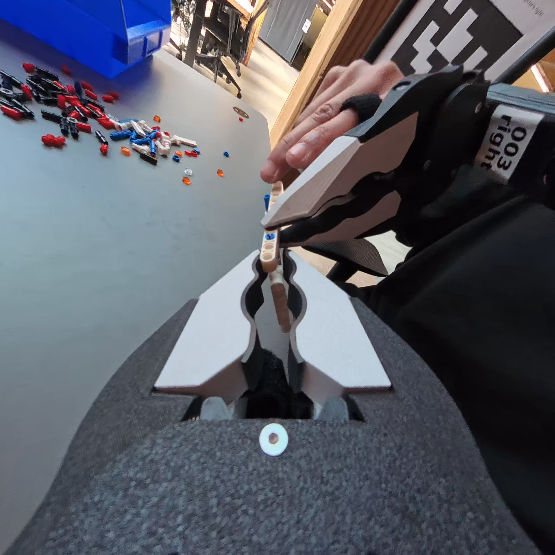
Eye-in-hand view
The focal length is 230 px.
| the surface at (x=140, y=19) to the surface at (x=199, y=291) depth separation | 191 mm |
| range the surface at (x=199, y=291) to the surface at (x=74, y=174) | 136 mm |
| the surface at (x=59, y=43) depth beyond the surface at (x=380, y=187) | 110 mm |
| the surface at (x=34, y=294) compared to the surface at (x=74, y=174), nearer | the surface at (x=34, y=294) |
| measured depth of the surface at (x=76, y=290) | 139 mm |
